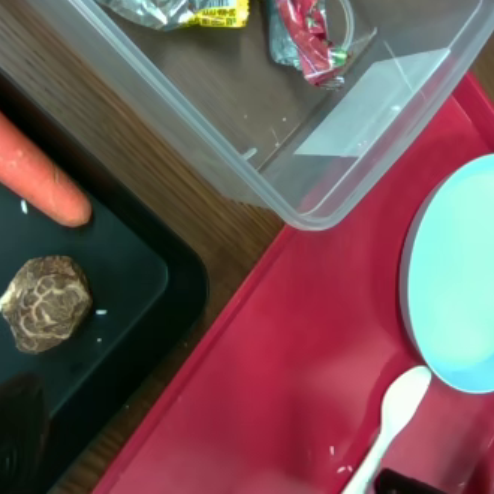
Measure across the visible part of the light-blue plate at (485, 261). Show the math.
True size ≈ 18.4 cm
Edge pixels: (485, 156), (485, 391)
Size in the image = 391 − 156 = 235 px
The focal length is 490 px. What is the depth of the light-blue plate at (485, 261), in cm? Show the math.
Distance = focal length × true size / size in the image = 490 × 18.4 / 235 = 38.4 cm
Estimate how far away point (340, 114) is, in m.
0.293
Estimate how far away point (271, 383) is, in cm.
30.9
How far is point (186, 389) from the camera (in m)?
0.282
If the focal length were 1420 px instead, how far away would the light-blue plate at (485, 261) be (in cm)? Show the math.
Distance = focal length × true size / size in the image = 1420 × 18.4 / 235 = 111.2 cm
